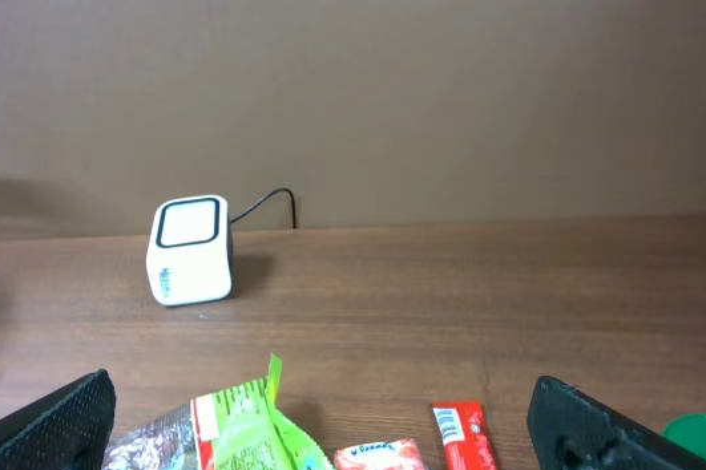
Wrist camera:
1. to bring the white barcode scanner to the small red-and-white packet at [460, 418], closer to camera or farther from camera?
Closer
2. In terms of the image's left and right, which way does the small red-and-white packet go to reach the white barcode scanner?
Left
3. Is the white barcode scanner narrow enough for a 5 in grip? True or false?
True
